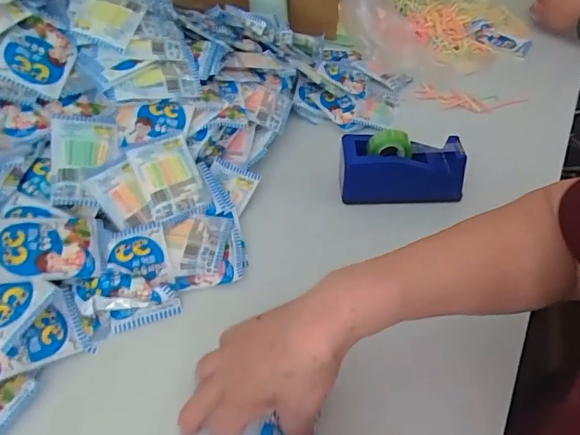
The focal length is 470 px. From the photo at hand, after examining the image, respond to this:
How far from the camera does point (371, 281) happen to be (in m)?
0.33

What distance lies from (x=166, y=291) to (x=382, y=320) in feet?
0.76

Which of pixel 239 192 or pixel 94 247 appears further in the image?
pixel 239 192

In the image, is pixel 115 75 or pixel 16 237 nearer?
pixel 16 237

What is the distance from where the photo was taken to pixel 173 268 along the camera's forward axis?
19.64 inches

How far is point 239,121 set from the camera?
59.0cm

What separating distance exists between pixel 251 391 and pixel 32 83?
0.40 m

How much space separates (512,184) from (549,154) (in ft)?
0.25

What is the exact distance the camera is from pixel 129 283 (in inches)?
18.66

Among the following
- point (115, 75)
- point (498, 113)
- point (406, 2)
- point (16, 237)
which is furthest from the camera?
point (406, 2)

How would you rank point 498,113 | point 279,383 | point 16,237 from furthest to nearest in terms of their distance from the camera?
point 498,113
point 16,237
point 279,383

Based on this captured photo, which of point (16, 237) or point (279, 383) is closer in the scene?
point (279, 383)

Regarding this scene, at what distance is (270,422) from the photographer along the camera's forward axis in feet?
1.19

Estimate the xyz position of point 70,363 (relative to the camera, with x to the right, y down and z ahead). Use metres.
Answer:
(-0.200, 0.133, 0.449)

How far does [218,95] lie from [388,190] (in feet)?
0.80

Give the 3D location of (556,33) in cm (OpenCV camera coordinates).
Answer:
(49.2, -34.0, 81.5)

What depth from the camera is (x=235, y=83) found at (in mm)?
609

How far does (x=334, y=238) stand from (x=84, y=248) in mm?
316

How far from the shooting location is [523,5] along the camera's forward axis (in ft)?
3.48

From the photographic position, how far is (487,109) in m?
0.70

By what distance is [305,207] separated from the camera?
62.0 centimetres

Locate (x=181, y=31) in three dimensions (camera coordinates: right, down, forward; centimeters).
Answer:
(-13.4, -23.2, 58.6)

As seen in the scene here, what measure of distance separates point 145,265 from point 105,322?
0.07 m
